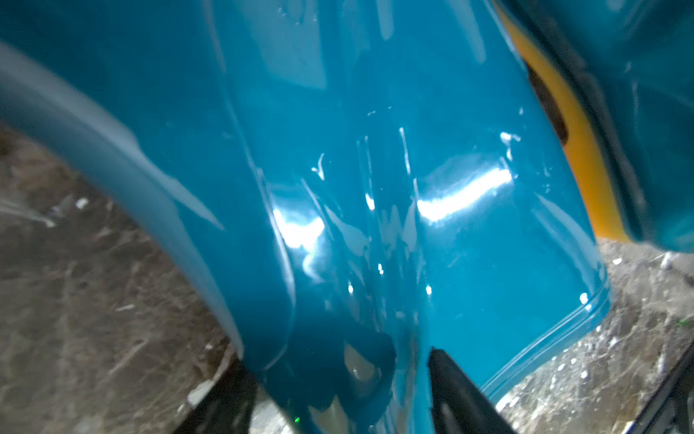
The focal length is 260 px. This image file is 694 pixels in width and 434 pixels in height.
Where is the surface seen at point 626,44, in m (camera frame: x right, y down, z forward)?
(0.107, -0.062, 0.101)

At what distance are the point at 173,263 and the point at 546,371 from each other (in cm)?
22.5

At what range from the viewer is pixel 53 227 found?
7.3 cm

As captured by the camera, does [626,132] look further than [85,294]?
Yes

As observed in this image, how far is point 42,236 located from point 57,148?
24mm

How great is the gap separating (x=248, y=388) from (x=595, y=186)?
0.186 meters

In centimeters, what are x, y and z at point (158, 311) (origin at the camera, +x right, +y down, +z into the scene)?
(-6.3, 3.0, 8.4)

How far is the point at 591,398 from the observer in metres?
0.199

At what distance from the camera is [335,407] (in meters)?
0.107

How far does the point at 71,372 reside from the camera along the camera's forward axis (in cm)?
7.6

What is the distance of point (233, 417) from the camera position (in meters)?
0.075

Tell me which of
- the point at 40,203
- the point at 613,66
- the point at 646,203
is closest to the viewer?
the point at 40,203

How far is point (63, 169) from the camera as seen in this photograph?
7.3 centimetres

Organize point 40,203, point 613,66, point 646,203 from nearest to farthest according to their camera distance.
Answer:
1. point 40,203
2. point 613,66
3. point 646,203

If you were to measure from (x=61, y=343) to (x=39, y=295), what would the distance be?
0.015m

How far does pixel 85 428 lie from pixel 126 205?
0.218 ft

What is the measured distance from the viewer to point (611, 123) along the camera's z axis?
122mm

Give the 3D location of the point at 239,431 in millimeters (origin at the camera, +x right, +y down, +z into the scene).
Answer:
(-34, 63, 80)

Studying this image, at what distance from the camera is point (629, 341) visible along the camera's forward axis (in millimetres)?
218

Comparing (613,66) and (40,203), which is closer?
(40,203)

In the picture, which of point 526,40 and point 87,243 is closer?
point 87,243

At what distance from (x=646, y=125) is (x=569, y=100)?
0.097 ft

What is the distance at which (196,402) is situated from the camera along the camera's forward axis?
9.0 centimetres
